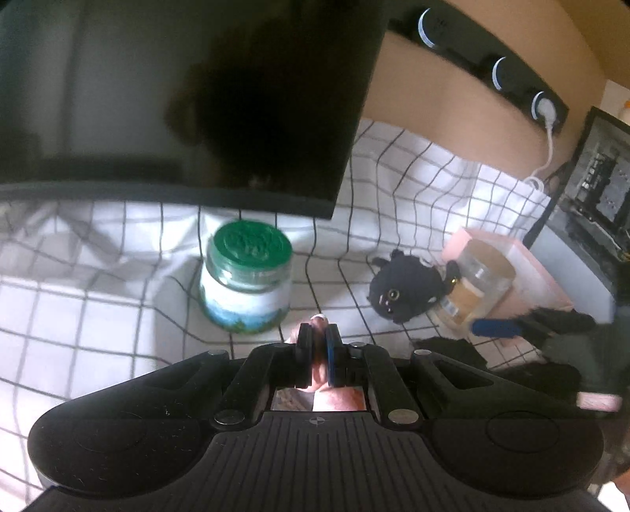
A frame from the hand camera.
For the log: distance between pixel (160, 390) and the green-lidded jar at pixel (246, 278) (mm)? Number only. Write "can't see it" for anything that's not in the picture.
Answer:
143
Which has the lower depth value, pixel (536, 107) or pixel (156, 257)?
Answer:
pixel (156, 257)
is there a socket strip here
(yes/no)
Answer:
yes
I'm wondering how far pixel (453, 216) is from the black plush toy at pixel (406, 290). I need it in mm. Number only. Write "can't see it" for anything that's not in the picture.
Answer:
277
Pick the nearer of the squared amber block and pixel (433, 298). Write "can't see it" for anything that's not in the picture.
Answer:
can't see it
